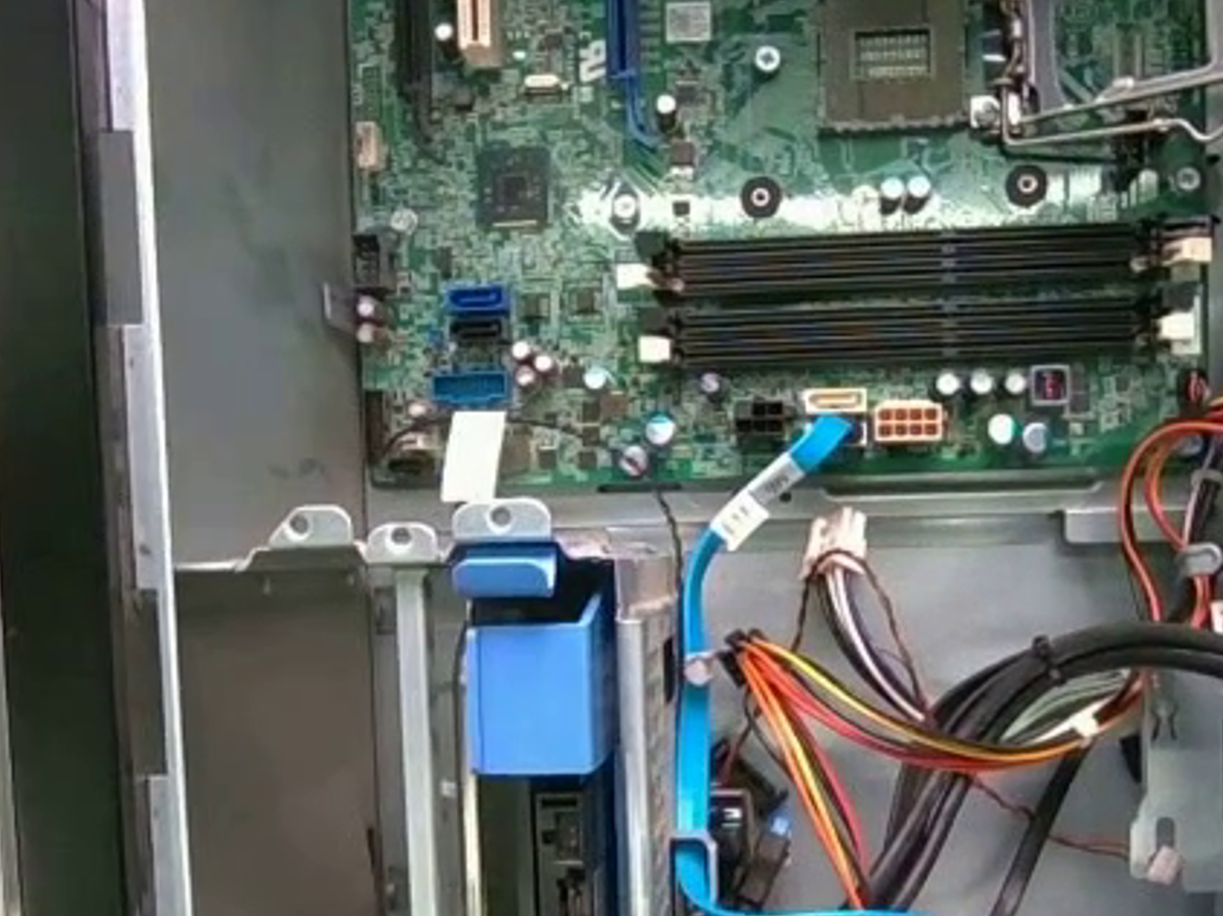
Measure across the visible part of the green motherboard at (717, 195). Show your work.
Physical size ~ 24.8 cm
Edges: (355, 195), (1204, 195)
Apparent size = 1204 - 355 = 849 px
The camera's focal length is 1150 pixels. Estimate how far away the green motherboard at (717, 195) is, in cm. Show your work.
Depth = focal length * physical size / apparent size = 1150 * 24.8 / 849 = 33.6 cm
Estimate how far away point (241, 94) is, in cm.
28.3
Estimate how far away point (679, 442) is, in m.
0.339
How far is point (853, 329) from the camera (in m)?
0.330
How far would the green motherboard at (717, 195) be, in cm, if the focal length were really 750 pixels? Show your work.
Depth = focal length * physical size / apparent size = 750 * 24.8 / 849 = 21.9 cm
